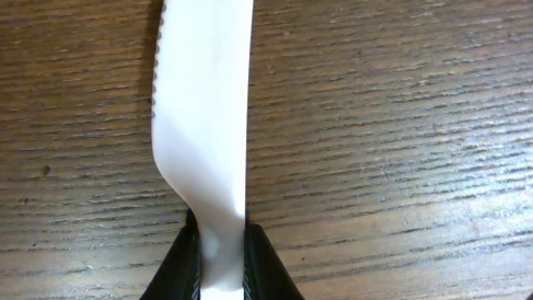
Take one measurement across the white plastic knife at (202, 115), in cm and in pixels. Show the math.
Real size ≈ 2.2 cm
Edges: (153, 113), (245, 117)
Size in the image = √((245 - 153)² + (117 - 113)²) = 92 px
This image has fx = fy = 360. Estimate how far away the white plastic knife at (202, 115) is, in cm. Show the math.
Depth = focal length · real size / size in the image = 360 · 2.2 / 92 = 8.6 cm
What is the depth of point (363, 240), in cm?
10.1
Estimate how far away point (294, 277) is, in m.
0.104
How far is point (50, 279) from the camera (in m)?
0.102
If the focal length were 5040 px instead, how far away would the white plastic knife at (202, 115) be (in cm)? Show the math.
Depth = focal length · real size / size in the image = 5040 · 2.2 / 92 = 120.5 cm
